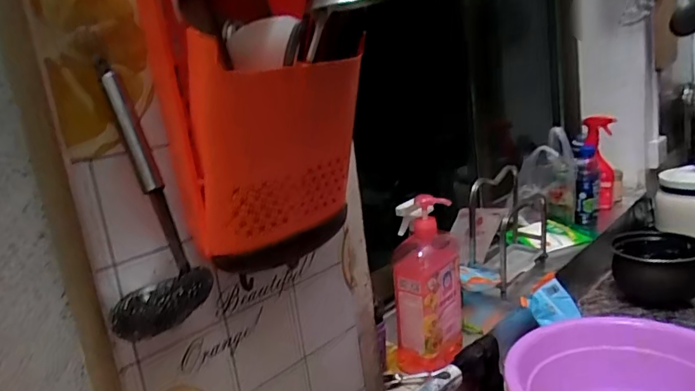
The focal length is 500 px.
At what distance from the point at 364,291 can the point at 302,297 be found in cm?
9.9

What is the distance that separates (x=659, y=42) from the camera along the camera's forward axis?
57.18 inches

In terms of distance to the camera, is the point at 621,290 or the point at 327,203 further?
the point at 621,290

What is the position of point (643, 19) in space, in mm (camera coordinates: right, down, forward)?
(844, -503, 1413)

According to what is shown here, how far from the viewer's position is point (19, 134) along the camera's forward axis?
364 millimetres

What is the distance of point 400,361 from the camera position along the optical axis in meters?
0.816

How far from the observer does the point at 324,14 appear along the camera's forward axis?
0.362 meters

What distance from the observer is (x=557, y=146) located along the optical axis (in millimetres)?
1293

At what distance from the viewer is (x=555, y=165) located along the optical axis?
1.279m

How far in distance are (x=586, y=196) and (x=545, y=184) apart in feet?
0.399

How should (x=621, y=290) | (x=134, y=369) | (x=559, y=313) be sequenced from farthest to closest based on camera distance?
(x=621, y=290) > (x=559, y=313) > (x=134, y=369)

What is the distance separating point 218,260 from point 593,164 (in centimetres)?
118.7

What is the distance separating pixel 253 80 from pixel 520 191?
106.1 centimetres

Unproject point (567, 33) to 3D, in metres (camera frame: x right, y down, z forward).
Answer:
(0.687, -0.506, 1.545)

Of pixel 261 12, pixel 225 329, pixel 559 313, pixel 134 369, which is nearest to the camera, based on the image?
pixel 261 12

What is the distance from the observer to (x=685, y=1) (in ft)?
4.656

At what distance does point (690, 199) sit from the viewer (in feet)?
4.404

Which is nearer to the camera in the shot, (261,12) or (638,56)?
(261,12)

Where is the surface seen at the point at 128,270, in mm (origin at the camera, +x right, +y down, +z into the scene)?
(-191, 66, 438)

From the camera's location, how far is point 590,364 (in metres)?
0.859

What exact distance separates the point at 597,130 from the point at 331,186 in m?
1.131

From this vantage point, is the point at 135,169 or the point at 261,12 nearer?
the point at 261,12

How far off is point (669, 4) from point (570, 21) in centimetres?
25.7
